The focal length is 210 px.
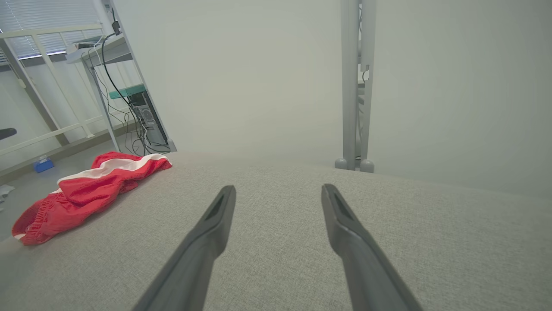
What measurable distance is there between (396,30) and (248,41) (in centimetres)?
39.9

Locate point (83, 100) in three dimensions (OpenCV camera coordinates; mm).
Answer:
(-2145, -811, 2295)

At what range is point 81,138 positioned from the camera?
7.754 feet

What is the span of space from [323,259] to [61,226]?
413mm

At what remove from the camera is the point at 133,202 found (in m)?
0.38

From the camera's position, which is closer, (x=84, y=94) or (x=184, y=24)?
(x=184, y=24)

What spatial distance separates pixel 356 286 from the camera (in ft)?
0.22

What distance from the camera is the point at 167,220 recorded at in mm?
316

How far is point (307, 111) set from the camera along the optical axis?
2.134 ft

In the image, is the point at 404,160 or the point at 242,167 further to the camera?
the point at 404,160

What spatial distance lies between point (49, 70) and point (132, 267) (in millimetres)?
2969

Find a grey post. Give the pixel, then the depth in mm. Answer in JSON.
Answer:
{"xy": [355, 87], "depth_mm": 554}

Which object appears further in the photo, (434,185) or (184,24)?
(184,24)

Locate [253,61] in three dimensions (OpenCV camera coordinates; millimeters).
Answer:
(-68, -349, 659)

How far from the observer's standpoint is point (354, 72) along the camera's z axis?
53.6cm

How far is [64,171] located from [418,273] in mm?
2623

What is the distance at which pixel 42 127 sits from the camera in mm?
2063

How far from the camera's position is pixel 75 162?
1977 mm

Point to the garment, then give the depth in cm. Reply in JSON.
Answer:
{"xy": [86, 190], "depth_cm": 38.3}
